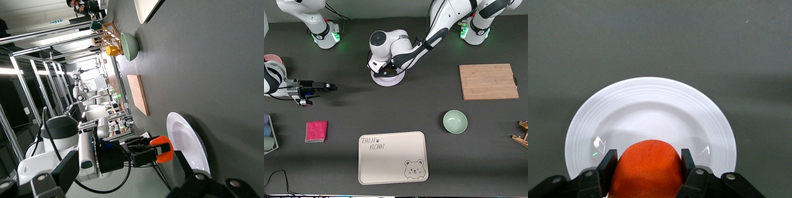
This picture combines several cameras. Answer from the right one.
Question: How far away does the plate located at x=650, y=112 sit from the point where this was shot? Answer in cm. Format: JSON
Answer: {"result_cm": 22.3}

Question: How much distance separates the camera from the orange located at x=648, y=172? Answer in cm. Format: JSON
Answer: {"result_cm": 11.9}

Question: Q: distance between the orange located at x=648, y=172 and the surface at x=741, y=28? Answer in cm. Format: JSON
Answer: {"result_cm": 20.1}

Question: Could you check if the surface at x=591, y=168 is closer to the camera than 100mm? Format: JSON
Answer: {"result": false}

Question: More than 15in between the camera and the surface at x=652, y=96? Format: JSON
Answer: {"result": false}

